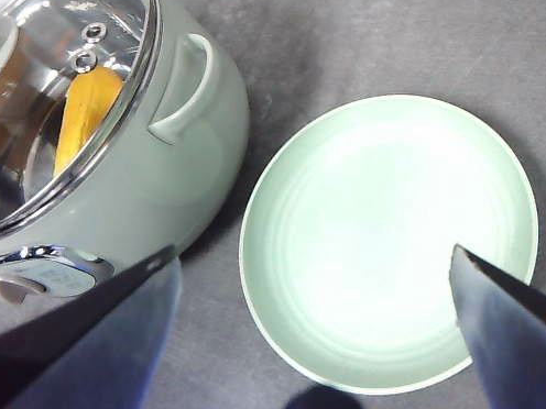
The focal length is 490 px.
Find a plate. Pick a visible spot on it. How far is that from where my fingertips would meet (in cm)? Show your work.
Where the fingertips would meet: at (315, 258), depth ≈ 13.4 cm
Plate: at (390, 231), depth ≈ 34.5 cm
Forward = object depth - fingertip depth = 34.5 - 13.4 = 21.1 cm
Right of the fingertips ≈ 5.2 cm
Down from the fingertips ≈ 2.2 cm
Distance = √(forward² + right² + down²) = √(21.1² + 5.2² + 2.2²) = 21.8 cm
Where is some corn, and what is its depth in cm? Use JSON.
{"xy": [85, 114], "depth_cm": 39.6}
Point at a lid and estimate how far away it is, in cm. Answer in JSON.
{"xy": [66, 77], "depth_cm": 44.5}
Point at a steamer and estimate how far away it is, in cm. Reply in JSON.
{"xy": [165, 165], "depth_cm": 33.0}
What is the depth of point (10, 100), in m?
0.427
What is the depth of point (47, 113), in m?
0.452
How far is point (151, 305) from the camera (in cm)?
10.9
